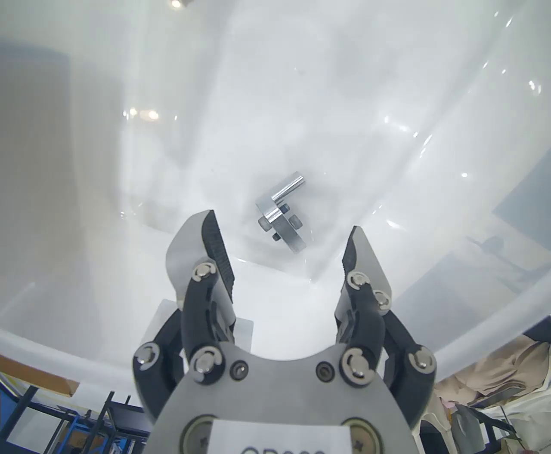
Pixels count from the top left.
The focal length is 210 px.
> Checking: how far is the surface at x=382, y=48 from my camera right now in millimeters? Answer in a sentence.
I'd say 97 millimeters.
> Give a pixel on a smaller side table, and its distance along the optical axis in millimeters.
This image doesn't seem to have a smaller side table in it.
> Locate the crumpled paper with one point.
I'd need a view that shows the crumpled paper, and this one doesn't.
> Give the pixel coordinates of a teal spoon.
I don't see any teal spoon in this image.
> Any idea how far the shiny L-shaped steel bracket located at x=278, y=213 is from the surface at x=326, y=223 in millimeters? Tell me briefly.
Roughly 41 millimeters.
